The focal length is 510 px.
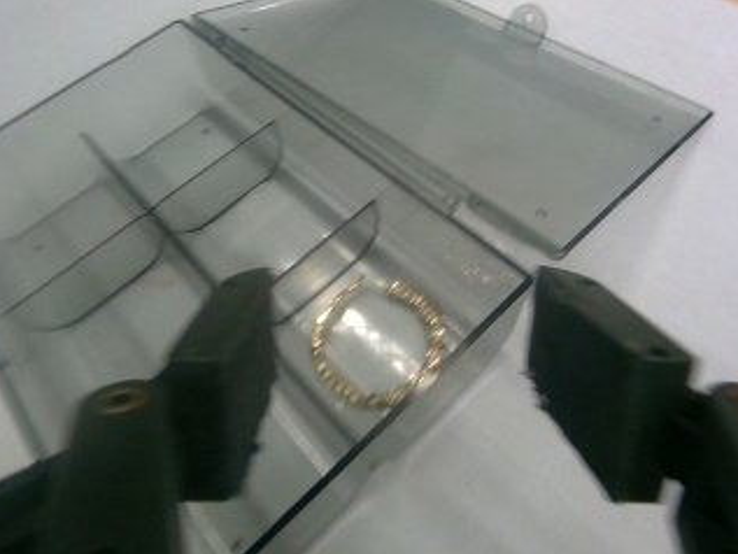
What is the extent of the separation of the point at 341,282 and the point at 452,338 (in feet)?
0.147

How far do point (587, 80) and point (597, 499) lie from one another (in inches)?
6.80

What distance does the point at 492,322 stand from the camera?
126mm

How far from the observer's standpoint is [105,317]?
0.620 feet

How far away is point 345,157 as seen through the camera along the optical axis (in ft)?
0.653

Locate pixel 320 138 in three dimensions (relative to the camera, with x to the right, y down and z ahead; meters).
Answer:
(-0.019, -0.055, 0.200)

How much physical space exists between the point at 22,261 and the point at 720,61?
1.025 ft

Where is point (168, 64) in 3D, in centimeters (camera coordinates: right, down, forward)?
(-8.6, -9.2, 21.5)

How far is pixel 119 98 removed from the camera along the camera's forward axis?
210 mm

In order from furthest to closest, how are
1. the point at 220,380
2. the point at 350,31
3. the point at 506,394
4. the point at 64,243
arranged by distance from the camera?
the point at 350,31 > the point at 64,243 > the point at 506,394 > the point at 220,380

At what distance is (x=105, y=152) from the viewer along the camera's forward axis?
0.220 m

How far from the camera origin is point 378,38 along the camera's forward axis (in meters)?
0.251

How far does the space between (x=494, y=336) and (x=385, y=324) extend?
4.6 centimetres

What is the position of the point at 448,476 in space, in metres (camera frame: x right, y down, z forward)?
(0.024, 0.059, 0.151)

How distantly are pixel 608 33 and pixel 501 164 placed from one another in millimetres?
96

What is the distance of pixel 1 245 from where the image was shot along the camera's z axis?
0.706 ft

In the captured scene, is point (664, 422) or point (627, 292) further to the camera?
point (627, 292)

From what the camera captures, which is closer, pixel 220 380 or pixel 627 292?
pixel 220 380

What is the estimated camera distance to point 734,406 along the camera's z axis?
0.064 m

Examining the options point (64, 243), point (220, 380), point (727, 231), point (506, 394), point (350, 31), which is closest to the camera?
point (220, 380)

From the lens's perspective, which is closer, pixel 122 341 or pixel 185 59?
pixel 122 341

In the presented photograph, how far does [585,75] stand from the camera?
0.225 meters

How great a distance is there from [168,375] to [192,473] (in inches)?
0.57
